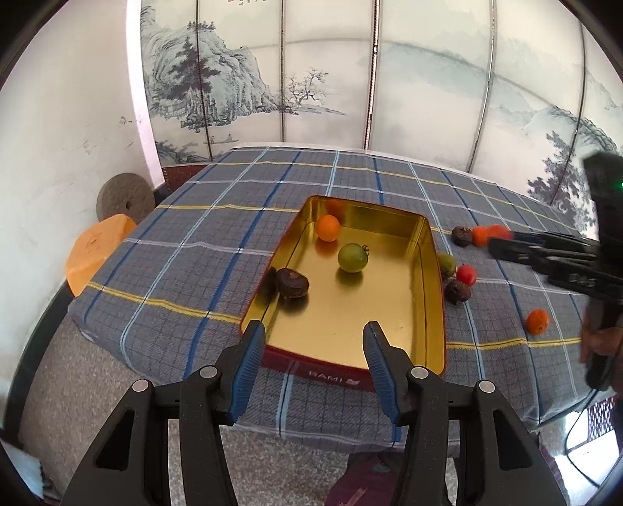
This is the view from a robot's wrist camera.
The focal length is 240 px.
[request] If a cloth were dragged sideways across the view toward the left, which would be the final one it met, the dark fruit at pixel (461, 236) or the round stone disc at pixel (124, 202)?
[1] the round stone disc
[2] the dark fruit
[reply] [1]
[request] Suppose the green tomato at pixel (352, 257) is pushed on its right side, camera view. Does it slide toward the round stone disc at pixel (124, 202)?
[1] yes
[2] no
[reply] [1]
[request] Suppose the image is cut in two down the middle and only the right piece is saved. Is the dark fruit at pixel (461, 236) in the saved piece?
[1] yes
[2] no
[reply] [1]
